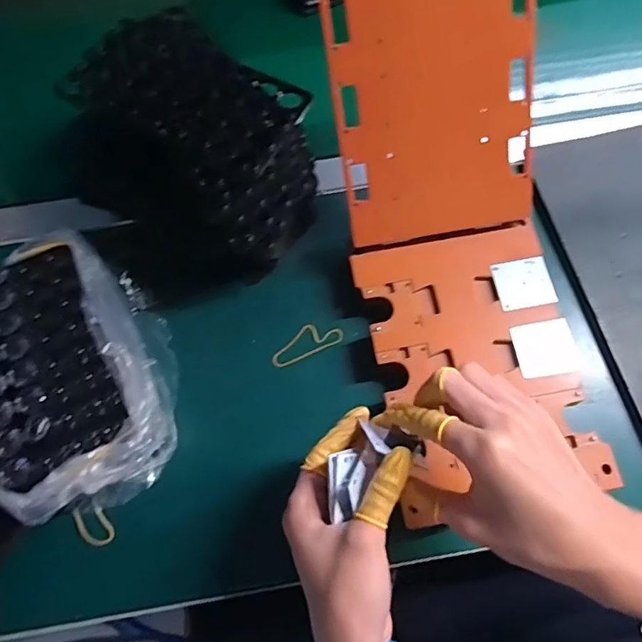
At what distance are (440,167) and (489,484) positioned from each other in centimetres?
26.8

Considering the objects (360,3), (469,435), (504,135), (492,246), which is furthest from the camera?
(492,246)

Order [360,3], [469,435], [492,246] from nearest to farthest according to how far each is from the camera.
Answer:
[469,435], [360,3], [492,246]

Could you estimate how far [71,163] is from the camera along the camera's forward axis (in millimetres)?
482

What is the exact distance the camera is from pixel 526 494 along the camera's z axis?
11.03 inches

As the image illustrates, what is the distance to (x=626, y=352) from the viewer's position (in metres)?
0.448

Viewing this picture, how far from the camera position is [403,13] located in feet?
1.243

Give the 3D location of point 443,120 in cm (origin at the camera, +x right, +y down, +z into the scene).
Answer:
(10.0, -16.4, 42.0)

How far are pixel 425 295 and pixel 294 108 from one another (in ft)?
0.628

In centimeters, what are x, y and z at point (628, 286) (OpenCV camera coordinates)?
(28.2, -3.2, 46.5)

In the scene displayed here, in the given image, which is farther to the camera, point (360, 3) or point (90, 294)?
point (90, 294)

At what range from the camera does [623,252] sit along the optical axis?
47.9 centimetres

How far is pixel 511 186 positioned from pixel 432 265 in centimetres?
9.7

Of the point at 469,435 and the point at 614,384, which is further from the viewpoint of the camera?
the point at 614,384

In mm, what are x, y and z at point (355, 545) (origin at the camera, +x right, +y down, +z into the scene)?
(21, 131, 310)

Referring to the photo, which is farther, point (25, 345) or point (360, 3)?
point (25, 345)

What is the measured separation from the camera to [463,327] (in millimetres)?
445

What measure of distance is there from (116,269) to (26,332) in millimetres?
100

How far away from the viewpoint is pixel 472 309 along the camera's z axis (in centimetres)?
45.0

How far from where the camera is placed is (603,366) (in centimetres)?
45.7

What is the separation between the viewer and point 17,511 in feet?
1.277

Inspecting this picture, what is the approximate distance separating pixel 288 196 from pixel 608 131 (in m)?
0.343

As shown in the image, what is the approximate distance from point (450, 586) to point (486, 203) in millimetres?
366
